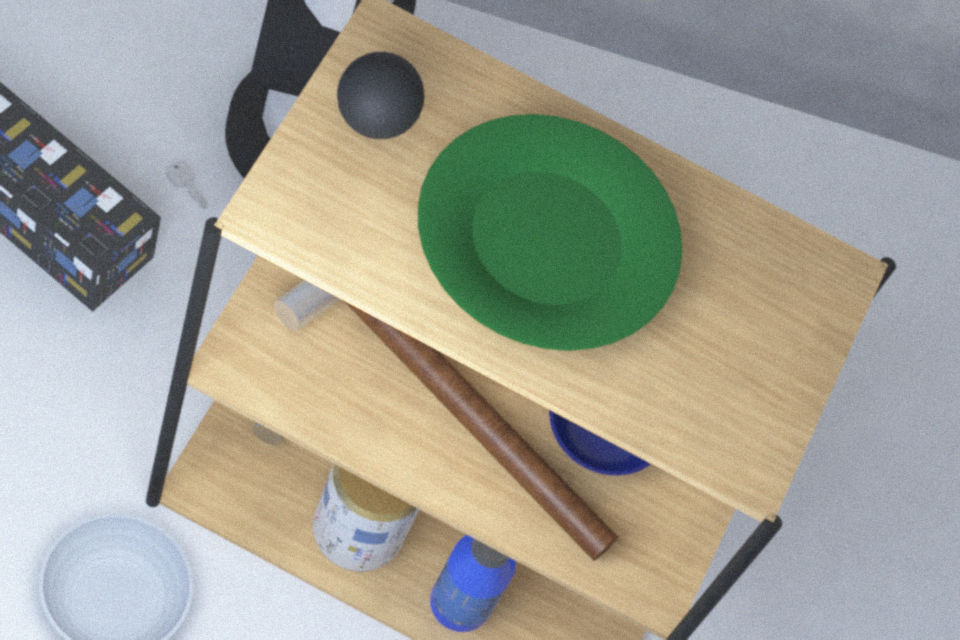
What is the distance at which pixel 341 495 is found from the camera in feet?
5.641

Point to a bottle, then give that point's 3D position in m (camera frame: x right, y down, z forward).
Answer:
(470, 585), at (-0.007, 0.201, 1.728)

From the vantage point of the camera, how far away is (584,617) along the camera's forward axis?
72.17 inches

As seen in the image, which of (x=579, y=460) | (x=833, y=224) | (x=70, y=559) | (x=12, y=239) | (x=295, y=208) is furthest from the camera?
(x=833, y=224)

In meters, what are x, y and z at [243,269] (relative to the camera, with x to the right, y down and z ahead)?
(-0.199, -0.043, 1.924)

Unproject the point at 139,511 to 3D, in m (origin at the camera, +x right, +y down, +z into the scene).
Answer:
(-0.269, 0.151, 1.802)

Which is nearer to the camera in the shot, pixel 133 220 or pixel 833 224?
pixel 133 220

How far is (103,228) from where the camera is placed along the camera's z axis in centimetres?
183.5

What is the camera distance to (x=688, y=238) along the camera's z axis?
4.941ft

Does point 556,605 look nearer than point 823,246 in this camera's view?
No

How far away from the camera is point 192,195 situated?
1.944 m

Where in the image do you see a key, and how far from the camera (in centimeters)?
[185, 180], 194.9 centimeters

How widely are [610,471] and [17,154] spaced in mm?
569

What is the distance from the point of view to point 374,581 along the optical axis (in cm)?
180.9

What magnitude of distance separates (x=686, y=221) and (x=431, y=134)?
0.178 m

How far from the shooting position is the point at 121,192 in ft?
6.084

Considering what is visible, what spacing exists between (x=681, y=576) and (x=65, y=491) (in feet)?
1.645

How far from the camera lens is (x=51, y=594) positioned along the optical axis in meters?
1.735

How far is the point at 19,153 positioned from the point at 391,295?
535mm
